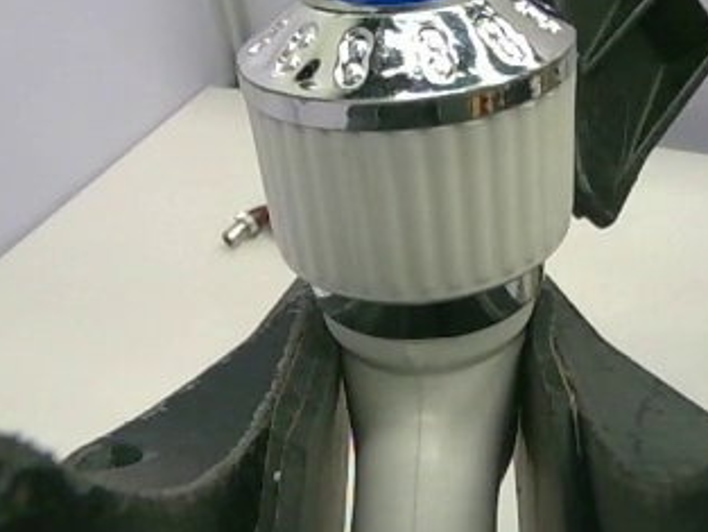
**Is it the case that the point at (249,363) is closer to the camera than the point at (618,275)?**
Yes.

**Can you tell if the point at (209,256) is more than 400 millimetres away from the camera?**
Yes.

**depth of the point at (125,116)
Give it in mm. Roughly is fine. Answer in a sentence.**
It's about 968 millimetres away.

